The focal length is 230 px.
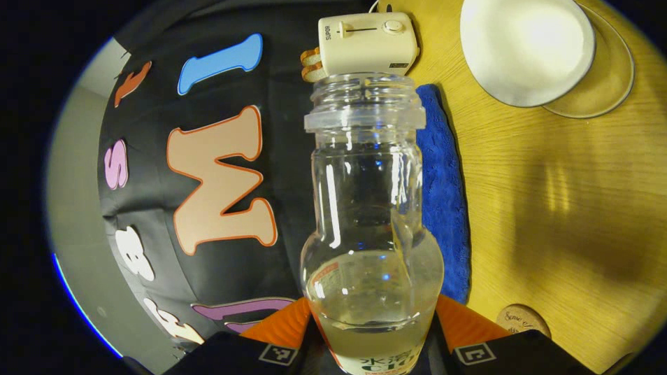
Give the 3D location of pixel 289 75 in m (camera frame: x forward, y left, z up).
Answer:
(0.479, 0.119, 0.306)

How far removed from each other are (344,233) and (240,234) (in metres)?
0.48

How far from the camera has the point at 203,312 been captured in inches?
20.31

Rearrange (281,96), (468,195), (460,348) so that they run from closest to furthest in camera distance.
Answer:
(460,348) → (468,195) → (281,96)

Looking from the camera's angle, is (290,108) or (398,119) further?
(290,108)

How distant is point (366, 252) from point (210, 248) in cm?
56.0

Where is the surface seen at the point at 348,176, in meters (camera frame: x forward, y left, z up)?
(0.074, -0.005, 0.004)

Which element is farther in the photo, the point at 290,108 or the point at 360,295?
the point at 290,108

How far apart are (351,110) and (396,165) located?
0.085 feet

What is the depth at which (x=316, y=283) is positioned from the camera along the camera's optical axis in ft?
0.27

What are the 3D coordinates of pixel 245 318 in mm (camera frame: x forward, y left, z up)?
(508, 279, -413)

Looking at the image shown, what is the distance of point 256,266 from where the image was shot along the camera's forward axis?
1.632ft

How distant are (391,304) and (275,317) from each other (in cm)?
6.6

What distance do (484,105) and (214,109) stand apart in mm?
572

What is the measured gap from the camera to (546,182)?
10.9cm

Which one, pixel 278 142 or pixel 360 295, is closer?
pixel 360 295

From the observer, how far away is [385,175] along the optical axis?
73 mm

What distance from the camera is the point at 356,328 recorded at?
7.3 centimetres

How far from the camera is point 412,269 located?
7.4cm

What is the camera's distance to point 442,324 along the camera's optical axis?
7.8 cm

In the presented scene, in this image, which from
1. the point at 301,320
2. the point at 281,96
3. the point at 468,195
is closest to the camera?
the point at 301,320

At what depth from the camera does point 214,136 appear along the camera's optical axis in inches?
19.05

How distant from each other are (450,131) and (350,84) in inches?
8.57
